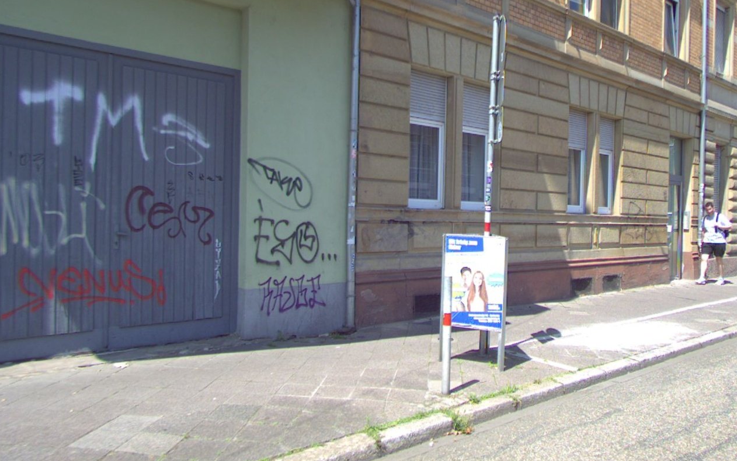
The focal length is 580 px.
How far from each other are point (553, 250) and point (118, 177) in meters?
7.06

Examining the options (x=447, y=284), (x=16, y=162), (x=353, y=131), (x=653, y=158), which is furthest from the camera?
(x=653, y=158)

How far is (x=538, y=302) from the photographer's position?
9.41m

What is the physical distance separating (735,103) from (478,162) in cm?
1004

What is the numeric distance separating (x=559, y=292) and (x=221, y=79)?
668 cm

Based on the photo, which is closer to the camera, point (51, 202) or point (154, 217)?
point (51, 202)

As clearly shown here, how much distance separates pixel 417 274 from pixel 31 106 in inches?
188

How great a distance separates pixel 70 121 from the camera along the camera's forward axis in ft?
18.1

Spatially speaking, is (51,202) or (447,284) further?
(51,202)

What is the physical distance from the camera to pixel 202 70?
6250 mm

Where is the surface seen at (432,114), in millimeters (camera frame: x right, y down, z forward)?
(934, -1620, 8333)

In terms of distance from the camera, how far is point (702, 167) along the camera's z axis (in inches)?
539

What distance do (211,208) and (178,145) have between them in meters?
0.72

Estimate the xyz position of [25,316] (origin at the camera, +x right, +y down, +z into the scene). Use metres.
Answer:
(-3.03, 0.73, 5.35)

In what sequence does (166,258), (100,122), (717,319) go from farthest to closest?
1. (717,319)
2. (166,258)
3. (100,122)

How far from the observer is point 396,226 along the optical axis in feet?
25.3

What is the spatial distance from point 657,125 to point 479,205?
5794 millimetres

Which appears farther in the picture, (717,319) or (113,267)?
(717,319)

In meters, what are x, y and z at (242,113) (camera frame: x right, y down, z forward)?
(-1.38, -1.25, 6.46)

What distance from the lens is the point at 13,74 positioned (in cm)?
521

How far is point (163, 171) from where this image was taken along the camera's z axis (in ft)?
19.8

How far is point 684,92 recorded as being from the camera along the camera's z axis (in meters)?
12.7

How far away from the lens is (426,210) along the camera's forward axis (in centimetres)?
807
